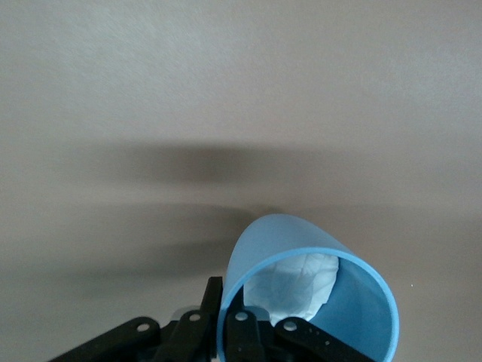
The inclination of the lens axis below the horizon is 72 degrees.
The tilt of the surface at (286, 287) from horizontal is 16 degrees.
